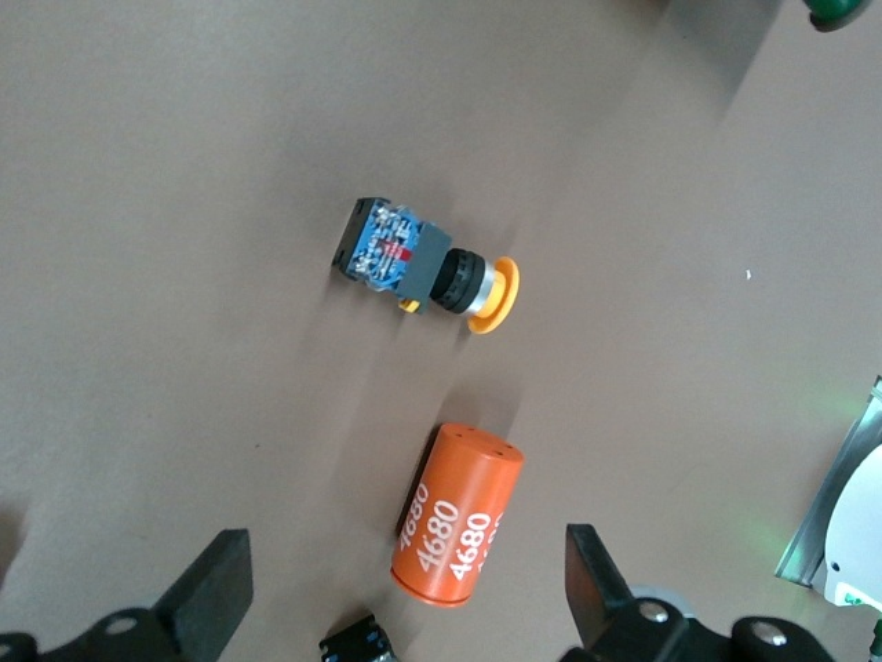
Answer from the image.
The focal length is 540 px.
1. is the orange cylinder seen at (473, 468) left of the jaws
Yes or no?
No.
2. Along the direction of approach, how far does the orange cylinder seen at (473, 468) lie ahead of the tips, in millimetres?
89mm.
